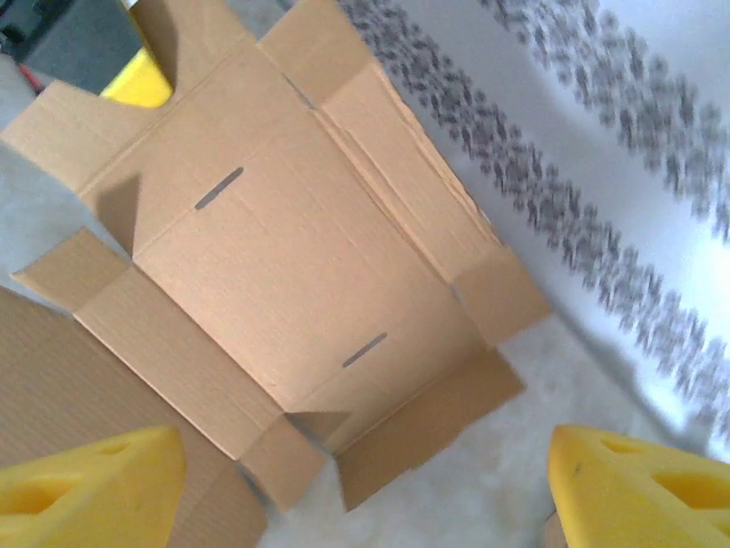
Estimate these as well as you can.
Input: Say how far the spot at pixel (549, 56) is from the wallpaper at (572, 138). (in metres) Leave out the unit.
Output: 0.084
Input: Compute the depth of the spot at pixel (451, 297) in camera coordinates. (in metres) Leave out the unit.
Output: 0.313
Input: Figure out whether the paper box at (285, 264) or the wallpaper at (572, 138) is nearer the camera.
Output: paper box
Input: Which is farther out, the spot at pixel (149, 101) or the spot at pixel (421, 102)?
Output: spot at pixel (421, 102)
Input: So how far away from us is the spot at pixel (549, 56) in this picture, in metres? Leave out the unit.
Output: 0.443
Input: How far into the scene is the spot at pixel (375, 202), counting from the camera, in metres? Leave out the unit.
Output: 0.291
